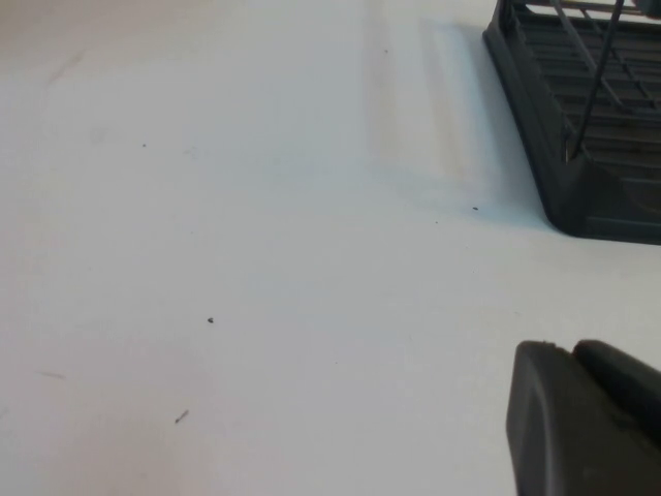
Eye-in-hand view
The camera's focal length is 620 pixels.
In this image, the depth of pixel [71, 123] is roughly 44.8 centimeters.
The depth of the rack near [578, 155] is 35.7 centimeters.
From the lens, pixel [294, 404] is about 27.5 centimeters away.
